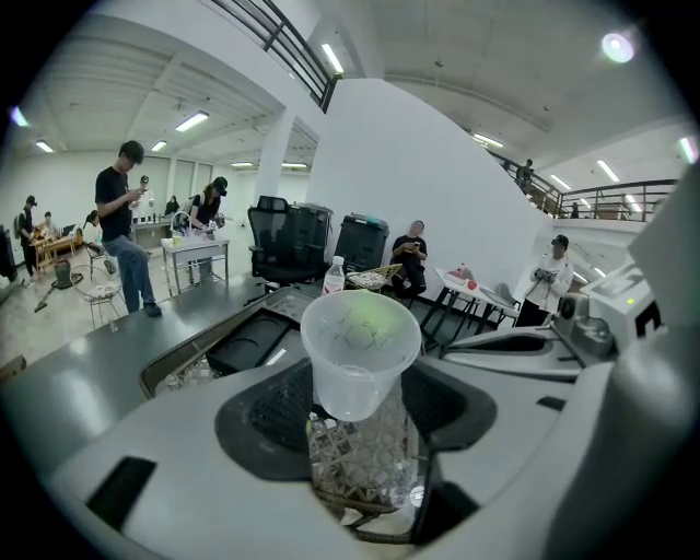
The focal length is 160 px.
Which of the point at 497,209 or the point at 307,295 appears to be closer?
the point at 307,295

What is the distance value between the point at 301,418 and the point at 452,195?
9.350 ft

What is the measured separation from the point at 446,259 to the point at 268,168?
2.869 m

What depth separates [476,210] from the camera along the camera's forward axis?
6.691 ft

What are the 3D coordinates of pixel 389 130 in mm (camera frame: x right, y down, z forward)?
(583, -2352, 2039)

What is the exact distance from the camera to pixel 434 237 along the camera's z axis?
231.7cm

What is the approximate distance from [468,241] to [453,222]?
0.374 meters

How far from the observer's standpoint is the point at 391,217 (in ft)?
7.916

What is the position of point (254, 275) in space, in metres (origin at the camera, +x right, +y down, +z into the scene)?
(-0.856, -0.044, 1.314)

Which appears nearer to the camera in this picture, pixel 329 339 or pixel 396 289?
pixel 329 339

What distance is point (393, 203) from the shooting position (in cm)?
235.3

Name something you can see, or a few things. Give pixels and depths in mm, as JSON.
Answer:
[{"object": "cup", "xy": [358, 348], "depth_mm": 112}]

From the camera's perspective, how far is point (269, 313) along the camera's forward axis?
1.516 feet

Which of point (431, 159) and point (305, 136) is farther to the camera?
point (305, 136)

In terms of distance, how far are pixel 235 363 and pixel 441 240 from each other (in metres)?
2.685

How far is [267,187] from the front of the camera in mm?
1902

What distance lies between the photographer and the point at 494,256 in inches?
83.27

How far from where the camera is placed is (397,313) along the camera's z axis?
3.88 inches
